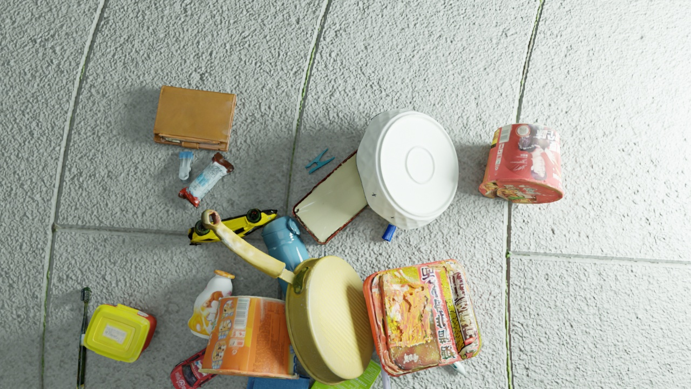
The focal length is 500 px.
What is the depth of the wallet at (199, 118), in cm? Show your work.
Opposite edges: (156, 113), (232, 122)
Physical span ~ 13.6 cm
Span in the image = sqrt((232 - 156)**2 + (122 - 113)**2) = 77 px
Depth = focal length * physical span / span in the image = 500 * 13.6 / 77 = 88.3 cm
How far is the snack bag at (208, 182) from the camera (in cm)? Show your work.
Opposite edges: (226, 159), (187, 199)
Physical span ~ 9.8 cm
Span in the image = sqrt((226 - 187)**2 + (199 - 159)**2) = 56 px
Depth = focal length * physical span / span in the image = 500 * 9.8 / 56 = 87.5 cm
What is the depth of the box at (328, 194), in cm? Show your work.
Opposite edges: (292, 212), (356, 153)
Physical span ~ 15.0 cm
Span in the image = sqrt((356 - 292)**2 + (212 - 153)**2) = 87 px
Depth = focal length * physical span / span in the image = 500 * 15.0 / 87 = 86.2 cm
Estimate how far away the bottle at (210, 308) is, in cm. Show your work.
Opposite edges: (226, 272), (193, 334)
Physical span ~ 11.8 cm
Span in the image = sqrt((226 - 193)**2 + (334 - 272)**2) = 70 px
Depth = focal length * physical span / span in the image = 500 * 11.8 / 70 = 84.3 cm
